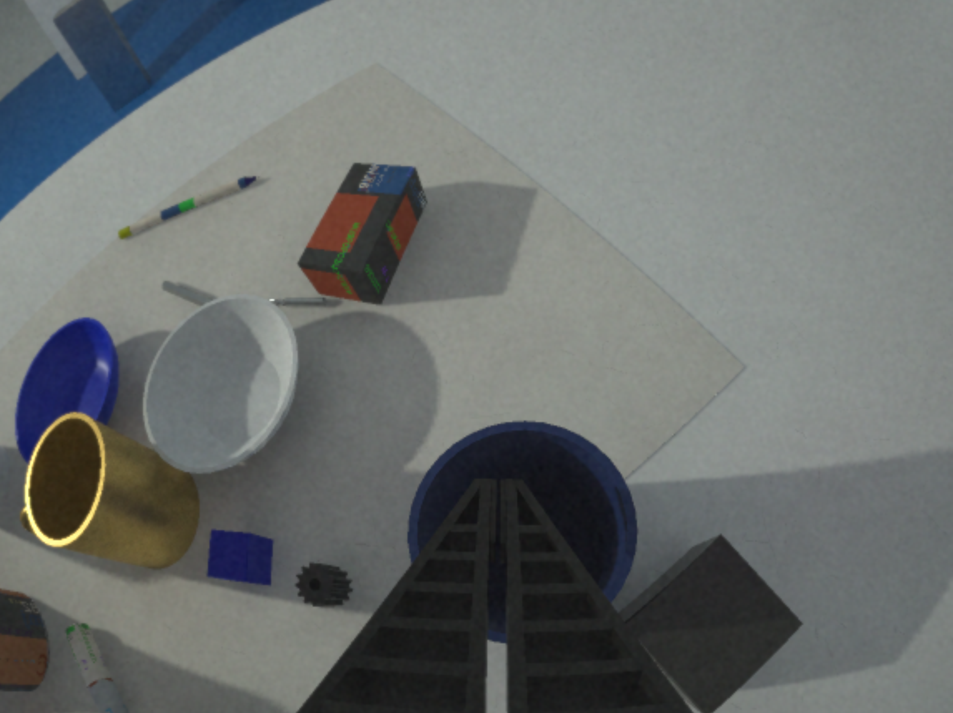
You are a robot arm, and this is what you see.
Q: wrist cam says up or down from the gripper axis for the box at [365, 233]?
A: In the camera picture, the vertical way to aim at the box at [365, 233] is up.
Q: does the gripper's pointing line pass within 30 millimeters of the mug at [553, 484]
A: No.
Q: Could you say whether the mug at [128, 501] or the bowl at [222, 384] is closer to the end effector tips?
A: If you compare the mug at [128, 501] and the bowl at [222, 384], the one nearest the gripper jaws is the mug.
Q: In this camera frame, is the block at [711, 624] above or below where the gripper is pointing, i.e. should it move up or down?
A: Going by the hand-eye camera, the hand must shift toward the block at [711, 624] down.
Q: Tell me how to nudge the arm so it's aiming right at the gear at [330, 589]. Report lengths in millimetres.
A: To point right at the gear at [330, 589], I need to shift 79 millimeters left and 91 millimeters down.
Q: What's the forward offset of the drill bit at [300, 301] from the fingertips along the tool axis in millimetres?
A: Projected onto the approach axis, the distance from the fingertips to the drill bit at [300, 301] comes to 182 millimeters.
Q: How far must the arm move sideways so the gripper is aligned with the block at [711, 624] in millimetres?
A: The sideways correction needed to align the end effector with the block at [711, 624] is 79 millimeters right.
